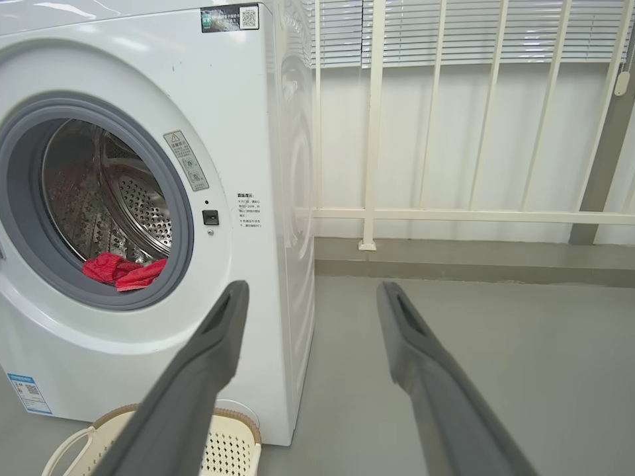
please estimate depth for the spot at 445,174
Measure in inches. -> The spot at 445,174 sits about 51.5in away.
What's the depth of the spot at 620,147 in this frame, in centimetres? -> Somewhere near 120.8cm.
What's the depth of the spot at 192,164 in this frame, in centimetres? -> The spot at 192,164 sits about 41.4cm away.
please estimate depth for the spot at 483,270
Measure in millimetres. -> Around 1251mm.
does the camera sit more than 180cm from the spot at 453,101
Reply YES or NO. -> NO
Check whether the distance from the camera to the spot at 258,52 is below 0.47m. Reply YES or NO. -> YES
